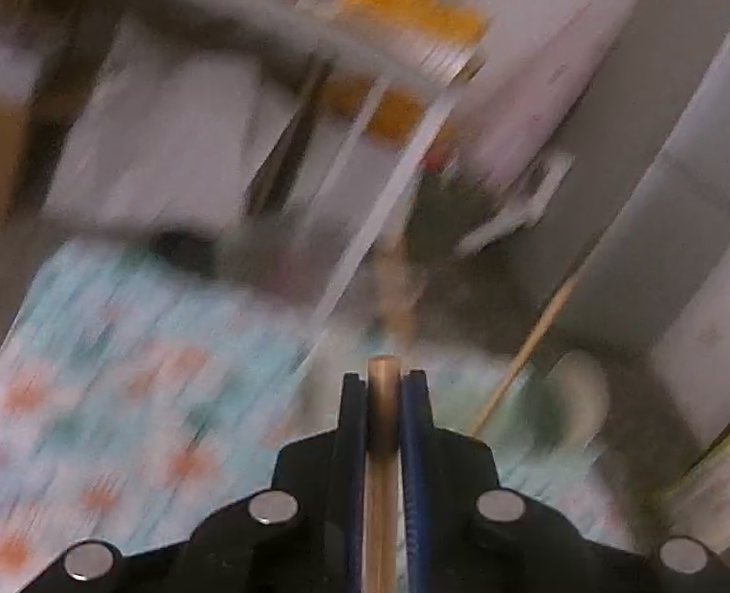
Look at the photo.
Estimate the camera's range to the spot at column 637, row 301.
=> 204.3 cm.
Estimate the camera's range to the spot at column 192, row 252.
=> 140.0 cm.
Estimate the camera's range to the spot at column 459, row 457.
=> 9.3 cm.
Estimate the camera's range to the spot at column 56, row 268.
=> 46.5 cm.
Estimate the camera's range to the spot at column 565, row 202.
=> 206.7 cm.
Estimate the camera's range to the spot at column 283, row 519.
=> 7.6 cm.
